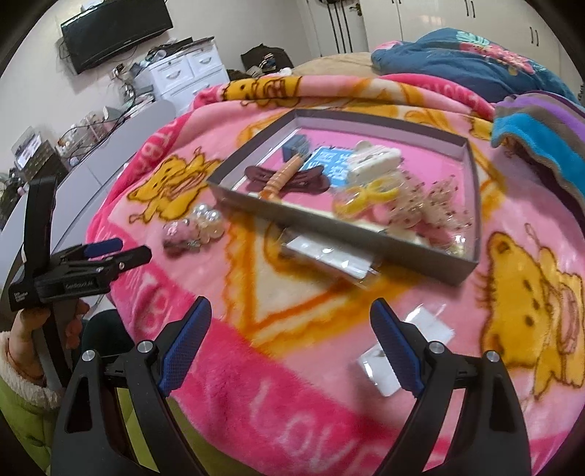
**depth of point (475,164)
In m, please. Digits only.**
0.192

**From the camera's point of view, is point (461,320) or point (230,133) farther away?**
point (230,133)

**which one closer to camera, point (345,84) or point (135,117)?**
point (345,84)

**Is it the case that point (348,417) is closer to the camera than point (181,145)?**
yes

